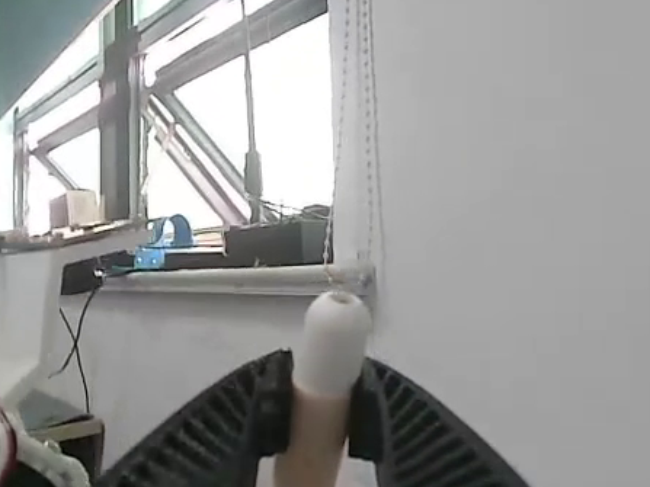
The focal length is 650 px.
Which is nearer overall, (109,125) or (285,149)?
(285,149)

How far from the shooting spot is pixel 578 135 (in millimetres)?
503

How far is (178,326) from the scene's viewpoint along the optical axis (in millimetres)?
1009

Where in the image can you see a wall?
(583, 179)

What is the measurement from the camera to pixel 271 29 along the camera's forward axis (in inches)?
47.58

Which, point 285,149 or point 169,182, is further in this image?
point 169,182

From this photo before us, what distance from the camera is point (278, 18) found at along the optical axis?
119.5cm

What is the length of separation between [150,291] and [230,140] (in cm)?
43.5

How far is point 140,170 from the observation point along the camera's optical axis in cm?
167.6

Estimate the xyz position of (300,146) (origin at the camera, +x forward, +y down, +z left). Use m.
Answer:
(1.135, -0.169, 0.043)

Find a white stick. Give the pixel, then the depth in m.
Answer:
(329, 340), 0.121 m

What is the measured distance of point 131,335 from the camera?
1132mm

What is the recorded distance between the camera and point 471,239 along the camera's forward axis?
0.591 metres

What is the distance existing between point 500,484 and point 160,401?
1024 millimetres

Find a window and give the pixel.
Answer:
(293, 106)

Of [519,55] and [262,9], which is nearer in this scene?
[519,55]

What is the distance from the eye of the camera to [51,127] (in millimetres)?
2227

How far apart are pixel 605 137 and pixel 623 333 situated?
0.148 metres

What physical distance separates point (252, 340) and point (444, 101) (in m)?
0.419

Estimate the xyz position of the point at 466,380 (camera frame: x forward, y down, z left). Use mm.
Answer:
(595, 125, -129)
